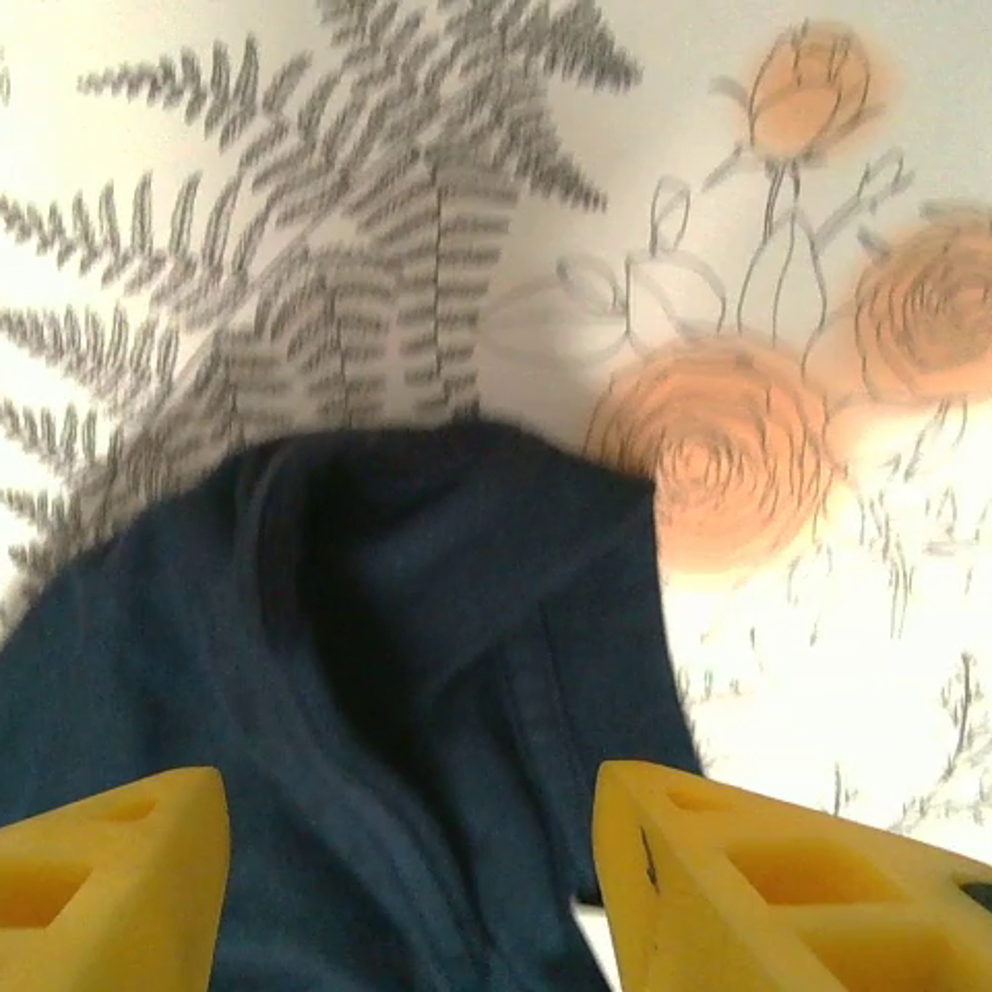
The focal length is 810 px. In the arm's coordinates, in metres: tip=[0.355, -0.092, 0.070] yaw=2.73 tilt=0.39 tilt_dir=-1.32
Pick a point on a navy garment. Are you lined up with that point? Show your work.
Navy garment: pixel (401, 629)
Going straight down, the gripper lands at: (476, 662)
Error right in the picture ~ -0.014 m
Error up in the picture ~ 0.006 m
Picture right, in the arm's axes = (cos(yaw), sin(yaw)) = (cos(2.73), sin(2.73)) = (-0.916, 0.400)
Picture up, in the arm's axes = (-sin(yaw), cos(yaw)) = (-0.400, -0.916)
Move = error right * picture right + error up * picture up = -0.014 * (-0.916, 0.400) + 0.006 * (-0.400, -0.916) = (0.010, -0.011) m
New position = tip + move = (0.355, -0.092) + (0.010, -0.011) = (0.365, -0.103) m
Length of the move = sqrt(0.010**2 + (-0.011)**2) = 0.015 m
Lined up (within 0.02 m)? 0.015 < 0.02, so yes
